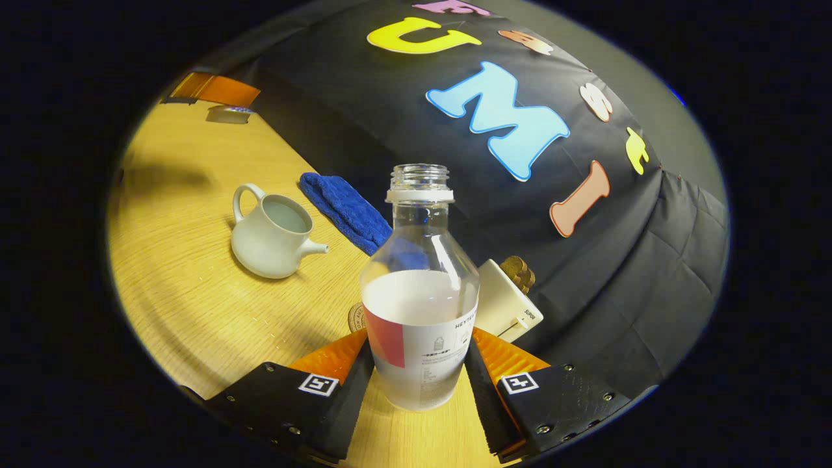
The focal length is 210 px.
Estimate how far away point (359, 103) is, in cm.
39.4
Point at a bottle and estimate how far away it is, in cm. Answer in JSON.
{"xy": [420, 275], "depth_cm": 8.3}
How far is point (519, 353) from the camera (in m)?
0.088
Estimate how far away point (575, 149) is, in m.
0.416
